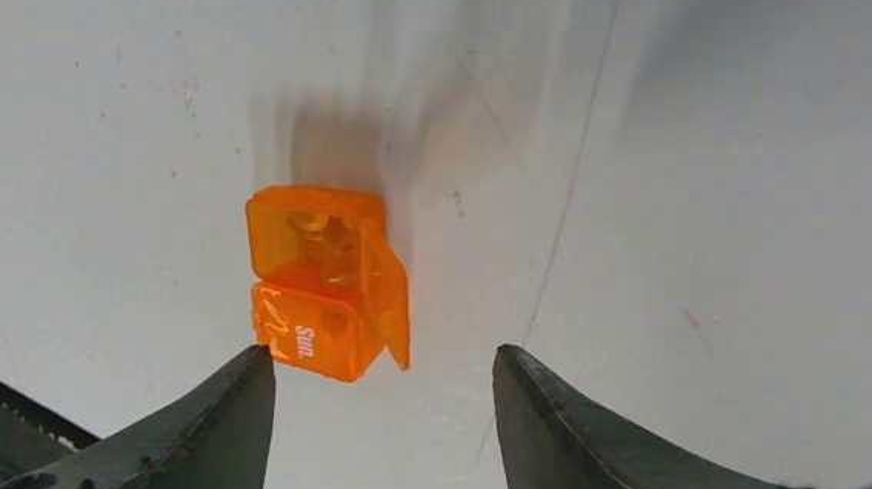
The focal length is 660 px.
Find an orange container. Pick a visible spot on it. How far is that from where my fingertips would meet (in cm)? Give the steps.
Where the fingertips would meet: at (384, 355), depth ≈ 14.9 cm
Orange container: at (329, 292), depth ≈ 20.0 cm
Ahead = object depth - fingertip depth = 20.0 - 14.9 = 5.1 cm
Right of the fingertips ≈ -1.7 cm
Down from the fingertips ≈ -1.3 cm
Straight-line distance = √(ahead² + right² + down²) = √(5.1² + (-1.7)² + (-1.3)²) = 5.5 cm
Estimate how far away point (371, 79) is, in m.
0.189
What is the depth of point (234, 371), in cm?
12.3
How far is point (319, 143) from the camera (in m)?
0.206
